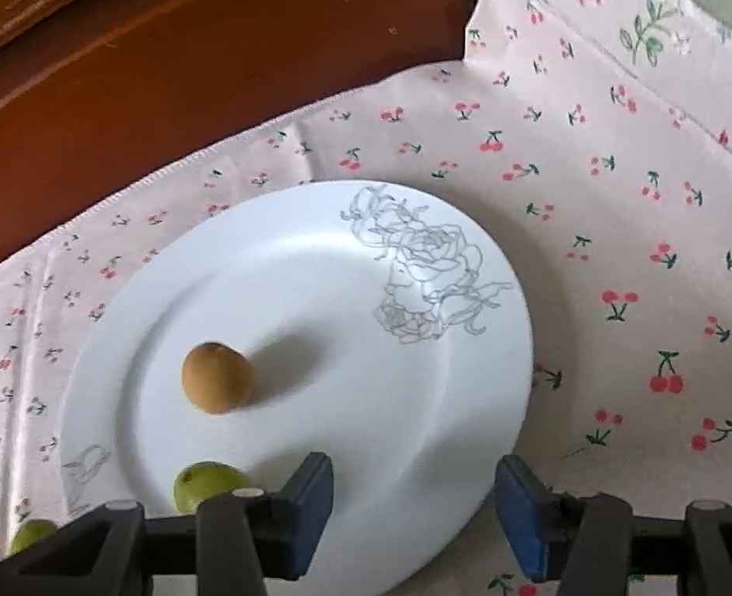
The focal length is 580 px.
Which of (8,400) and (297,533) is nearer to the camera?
(297,533)

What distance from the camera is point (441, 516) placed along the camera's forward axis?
0.546 ft

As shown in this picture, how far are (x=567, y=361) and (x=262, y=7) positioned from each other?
10.10 inches

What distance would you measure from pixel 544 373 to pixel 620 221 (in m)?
0.08

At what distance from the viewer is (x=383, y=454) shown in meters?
0.19

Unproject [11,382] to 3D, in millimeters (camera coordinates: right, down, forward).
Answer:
(-208, 46, 292)

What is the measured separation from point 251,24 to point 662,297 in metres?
0.27

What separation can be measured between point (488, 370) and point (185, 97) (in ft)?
0.84

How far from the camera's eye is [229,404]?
0.21m

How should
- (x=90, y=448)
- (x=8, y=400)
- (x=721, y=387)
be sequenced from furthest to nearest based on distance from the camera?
1. (x=8, y=400)
2. (x=90, y=448)
3. (x=721, y=387)

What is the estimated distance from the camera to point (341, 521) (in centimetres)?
18.0

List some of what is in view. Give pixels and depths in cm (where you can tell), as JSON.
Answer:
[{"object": "plate", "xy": [457, 430], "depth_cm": 18.6}, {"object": "green fruit", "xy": [205, 483]}]

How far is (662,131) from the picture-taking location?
20.8 cm

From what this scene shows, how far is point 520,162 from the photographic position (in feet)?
0.91

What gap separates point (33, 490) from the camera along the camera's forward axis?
0.23m

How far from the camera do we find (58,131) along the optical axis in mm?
324

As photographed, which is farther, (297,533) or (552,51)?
(552,51)

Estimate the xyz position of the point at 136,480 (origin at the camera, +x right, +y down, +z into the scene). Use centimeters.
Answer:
(-9.4, 7.2, 21.3)
